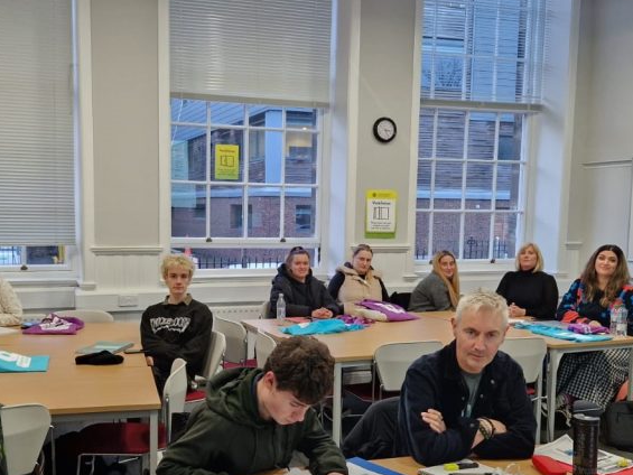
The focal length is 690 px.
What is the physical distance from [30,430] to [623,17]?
6.56m

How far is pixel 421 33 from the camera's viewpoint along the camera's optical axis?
6.74 meters

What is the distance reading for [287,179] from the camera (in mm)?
6722

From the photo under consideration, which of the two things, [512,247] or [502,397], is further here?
[512,247]

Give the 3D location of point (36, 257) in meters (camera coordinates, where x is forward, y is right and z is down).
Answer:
(5.91, -2.46, 0.17)

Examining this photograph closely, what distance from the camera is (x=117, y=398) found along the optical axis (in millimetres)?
3001

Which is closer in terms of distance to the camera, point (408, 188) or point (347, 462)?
point (347, 462)

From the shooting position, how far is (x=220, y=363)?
4.27 m

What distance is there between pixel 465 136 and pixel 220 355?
14.1 ft

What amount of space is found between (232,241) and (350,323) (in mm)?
1967

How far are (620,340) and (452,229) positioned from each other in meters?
2.82

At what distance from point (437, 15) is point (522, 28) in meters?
1.03

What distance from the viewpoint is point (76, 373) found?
3423mm

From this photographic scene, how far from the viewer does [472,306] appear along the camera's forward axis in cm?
244

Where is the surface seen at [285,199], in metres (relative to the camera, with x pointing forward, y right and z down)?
(6.72, -0.31, -0.36)

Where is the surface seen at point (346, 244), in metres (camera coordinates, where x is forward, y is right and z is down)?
(6.51, 0.28, 0.08)

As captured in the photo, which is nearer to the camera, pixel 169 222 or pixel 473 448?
pixel 473 448

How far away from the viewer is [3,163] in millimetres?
5610

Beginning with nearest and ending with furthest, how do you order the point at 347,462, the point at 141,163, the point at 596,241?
the point at 347,462
the point at 141,163
the point at 596,241

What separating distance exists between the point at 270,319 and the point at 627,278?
268 centimetres

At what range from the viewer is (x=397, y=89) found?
6.63 m

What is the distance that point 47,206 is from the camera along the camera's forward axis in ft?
18.9

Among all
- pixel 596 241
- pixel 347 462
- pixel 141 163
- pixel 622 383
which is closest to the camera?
pixel 347 462
